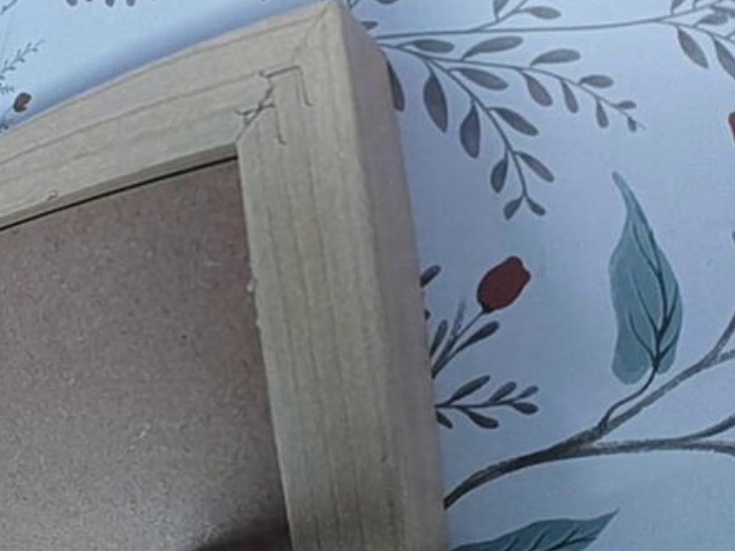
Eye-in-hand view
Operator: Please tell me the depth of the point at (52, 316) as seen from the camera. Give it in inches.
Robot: 3.9
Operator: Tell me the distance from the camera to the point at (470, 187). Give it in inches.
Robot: 3.7
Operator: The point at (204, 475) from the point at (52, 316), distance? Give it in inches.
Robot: 1.7
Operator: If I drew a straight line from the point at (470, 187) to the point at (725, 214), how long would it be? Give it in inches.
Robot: 1.7
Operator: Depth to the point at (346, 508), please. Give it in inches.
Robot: 3.0
